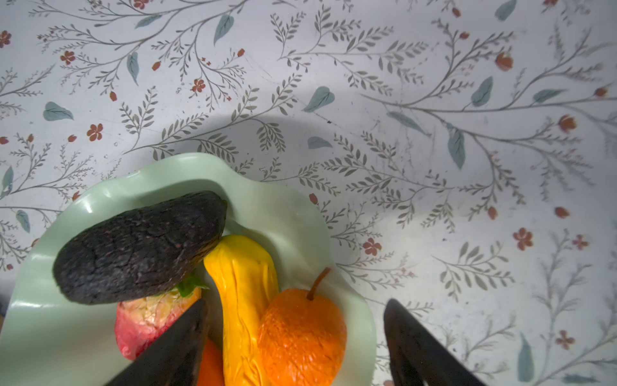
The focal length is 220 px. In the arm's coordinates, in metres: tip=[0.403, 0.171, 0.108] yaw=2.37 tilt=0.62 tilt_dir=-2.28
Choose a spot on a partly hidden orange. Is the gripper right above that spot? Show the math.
Partly hidden orange: pixel (303, 328)
Spot straight below the gripper: (299, 284)
Offset right in the picture ≈ 0.003 m
Offset up in the picture ≈ -0.016 m
Picture right, in the arm's axes = (cos(yaw), sin(yaw)) = (cos(2.37), sin(2.37)) = (-0.717, 0.697)
Picture up, in the arm's axes = (-sin(yaw), cos(yaw)) = (-0.697, -0.717)
Move = offset right × picture right + offset up × picture up = 0.003 × (-0.717, 0.697) + (-0.016) × (-0.697, -0.717) = (0.009, 0.014) m
Target = tip + move = (0.403, 0.171) + (0.009, 0.014) = (0.412, 0.185) m
Length of the move = √(0.009² + 0.014²) = 0.017 m
Lined up (within 0.02 m)? 0.017 < 0.02, so yes
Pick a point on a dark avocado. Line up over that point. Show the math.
Dark avocado: pixel (131, 256)
Spot straight below the gripper: (299, 284)
Offset right in the picture ≈ -0.086 m
Offset up in the picture ≈ 0.020 m
Picture right, in the arm's axes = (cos(yaw), sin(yaw)) = (cos(2.37), sin(2.37)) = (-0.717, 0.697)
Picture up, in the arm's axes = (-sin(yaw), cos(yaw)) = (-0.697, -0.717)
Move = offset right × picture right + offset up × picture up = -0.086 × (-0.717, 0.697) + 0.020 × (-0.697, -0.717) = (0.048, -0.074) m
Target = tip + move = (0.403, 0.171) + (0.048, -0.074) = (0.451, 0.097) m
Length of the move = √(0.048² + (-0.074)²) = 0.088 m
Lined up to begin with (within 0.02 m)? 0.088 ≥ 0.02, so no
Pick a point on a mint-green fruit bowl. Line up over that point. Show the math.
Mint-green fruit bowl: pixel (58, 347)
Spot straight below the gripper: (299, 284)
Offset right in the picture ≈ -0.159 m
Offset up in the picture ≈ -0.040 m
Picture right, in the arm's axes = (cos(yaw), sin(yaw)) = (cos(2.37), sin(2.37)) = (-0.717, 0.697)
Picture up, in the arm's axes = (-sin(yaw), cos(yaw)) = (-0.697, -0.717)
Move = offset right × picture right + offset up × picture up = -0.159 × (-0.717, 0.697) + (-0.040) × (-0.697, -0.717) = (0.142, -0.082) m
Target = tip + move = (0.403, 0.171) + (0.142, -0.082) = (0.545, 0.089) m
Length of the move = √(0.142² + (-0.082)²) = 0.164 m
Lined up to begin with (within 0.02 m)? 0.164 ≥ 0.02, so no
